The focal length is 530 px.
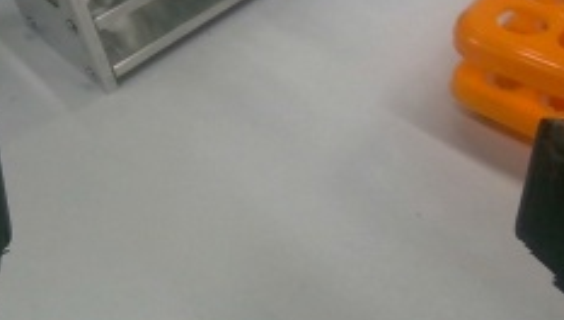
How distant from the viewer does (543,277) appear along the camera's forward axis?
0.191 metres

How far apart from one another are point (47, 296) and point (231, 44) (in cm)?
15.9

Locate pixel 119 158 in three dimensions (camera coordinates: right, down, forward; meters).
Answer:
(-0.075, -0.001, 0.237)

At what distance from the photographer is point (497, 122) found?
9.33 inches

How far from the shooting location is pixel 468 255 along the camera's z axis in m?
0.197

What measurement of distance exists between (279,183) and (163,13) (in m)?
0.115

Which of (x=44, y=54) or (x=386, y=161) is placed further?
(x=44, y=54)

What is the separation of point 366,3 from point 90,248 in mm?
199

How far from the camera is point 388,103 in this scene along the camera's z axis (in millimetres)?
249

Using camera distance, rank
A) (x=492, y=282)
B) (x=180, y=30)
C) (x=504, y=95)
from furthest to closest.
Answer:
(x=180, y=30) > (x=504, y=95) > (x=492, y=282)

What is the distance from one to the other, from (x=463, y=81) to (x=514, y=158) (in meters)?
0.037

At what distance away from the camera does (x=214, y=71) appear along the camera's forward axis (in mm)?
271

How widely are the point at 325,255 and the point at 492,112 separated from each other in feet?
0.294

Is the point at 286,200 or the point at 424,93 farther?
the point at 424,93

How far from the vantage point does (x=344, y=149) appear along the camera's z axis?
0.233 meters

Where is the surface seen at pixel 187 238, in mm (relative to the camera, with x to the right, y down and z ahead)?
(-38, 31, 207)

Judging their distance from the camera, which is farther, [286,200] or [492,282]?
[286,200]

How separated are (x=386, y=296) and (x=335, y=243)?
2.7 centimetres

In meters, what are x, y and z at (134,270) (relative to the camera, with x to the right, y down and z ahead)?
(-0.057, 0.042, 0.199)

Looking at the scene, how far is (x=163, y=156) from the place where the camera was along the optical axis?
0.775ft

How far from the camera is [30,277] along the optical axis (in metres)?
0.199

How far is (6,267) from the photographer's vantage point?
202 millimetres

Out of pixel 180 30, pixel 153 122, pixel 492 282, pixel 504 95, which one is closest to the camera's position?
pixel 492 282
